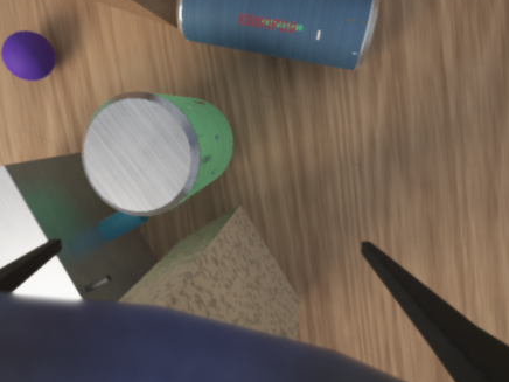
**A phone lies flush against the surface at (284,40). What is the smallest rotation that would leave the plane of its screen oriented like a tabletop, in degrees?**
42°

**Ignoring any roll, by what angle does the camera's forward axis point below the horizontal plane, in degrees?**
77°

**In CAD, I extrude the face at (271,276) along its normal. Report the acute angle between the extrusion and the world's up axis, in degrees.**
90°

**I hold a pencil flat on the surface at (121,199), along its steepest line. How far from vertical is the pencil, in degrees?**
89°

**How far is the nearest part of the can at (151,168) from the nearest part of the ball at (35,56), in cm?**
9.2 cm

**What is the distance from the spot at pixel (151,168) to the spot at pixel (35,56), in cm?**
16.5 cm

